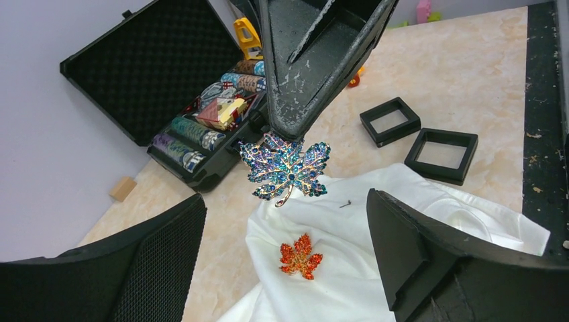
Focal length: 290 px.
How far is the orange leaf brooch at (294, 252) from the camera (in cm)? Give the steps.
Real span ≈ 4.4 cm
Edge pixels: (280, 249), (321, 260)
Span in the image = √((321 - 280)² + (260 - 249)²) = 42 px
Depth = focal length × real span / span in the image = 290 × 4.4 / 42 = 30.4 cm
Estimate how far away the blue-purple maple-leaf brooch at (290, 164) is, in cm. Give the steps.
Real span ≈ 3.7 cm
Edge pixels: (248, 176), (328, 155)
Span in the image = √((328 - 248)² + (176 - 155)²) = 83 px
Depth = focal length × real span / span in the image = 290 × 3.7 / 83 = 12.9 cm
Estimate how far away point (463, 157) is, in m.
0.349
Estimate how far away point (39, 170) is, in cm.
52.7
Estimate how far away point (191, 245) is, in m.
0.125
